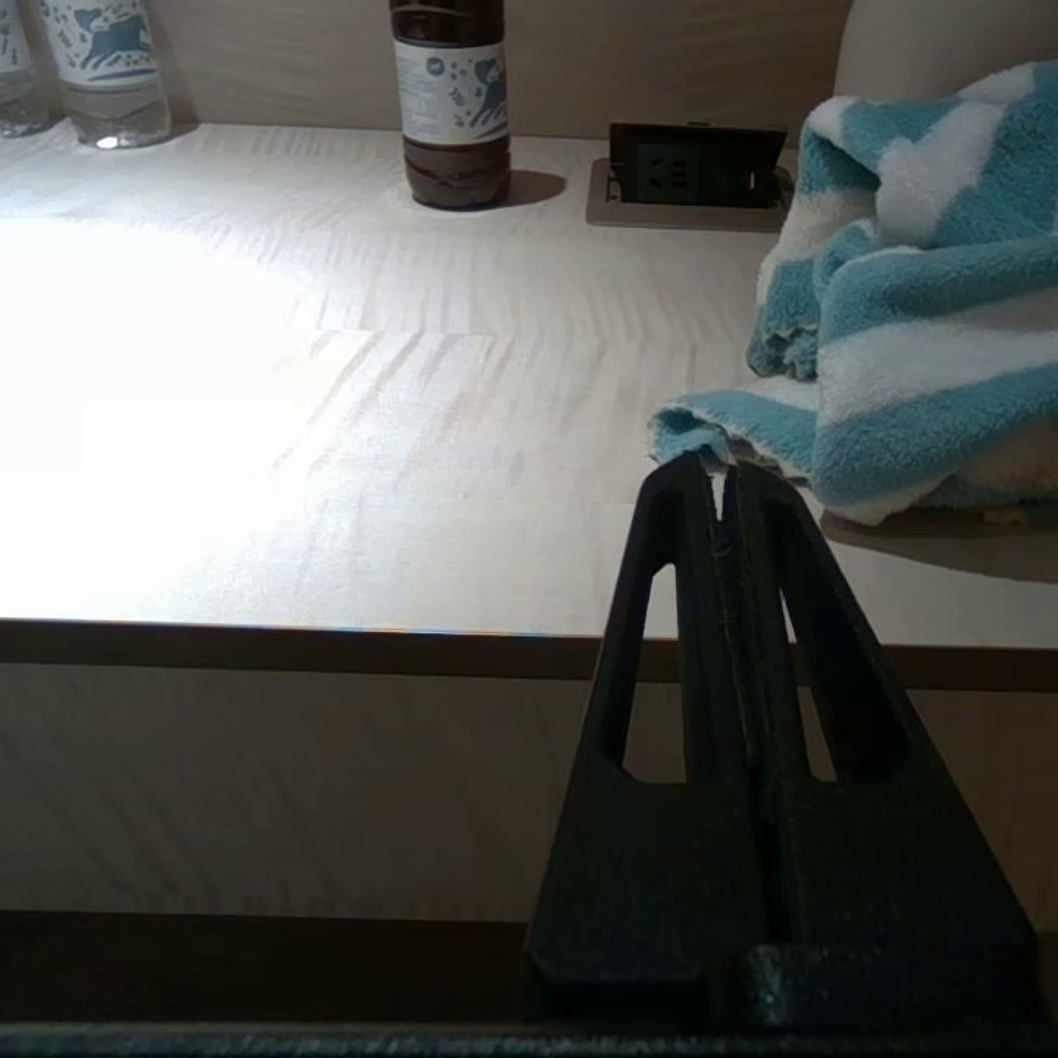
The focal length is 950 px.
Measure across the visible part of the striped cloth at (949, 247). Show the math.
True span ≈ 15.2 cm
Edges: (948, 506), (950, 98)
Span in the image = √((950 - 948)² + (506 - 98)²) = 408 px
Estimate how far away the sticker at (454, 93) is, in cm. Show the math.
True span ≈ 6.0 cm
Edges: (400, 93), (506, 93)
Span in the image = 506 - 400 = 106 px
Depth = focal length × true span / span in the image = 950 × 6.0 / 106 = 53.8 cm
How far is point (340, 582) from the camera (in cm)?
31.0
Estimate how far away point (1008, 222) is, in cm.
31.6
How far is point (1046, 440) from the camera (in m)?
0.318
